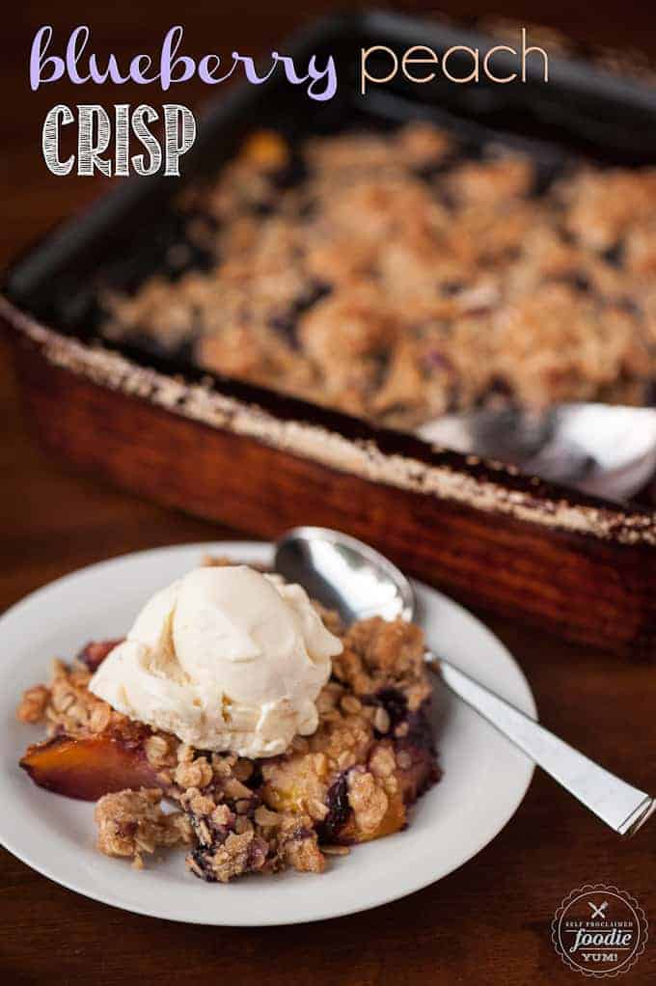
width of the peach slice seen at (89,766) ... 1.7cm
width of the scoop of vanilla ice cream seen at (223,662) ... 6.7cm
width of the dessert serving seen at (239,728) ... 11.1cm
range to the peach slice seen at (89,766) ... 56.1cm
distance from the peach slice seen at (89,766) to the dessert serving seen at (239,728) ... 4.3cm
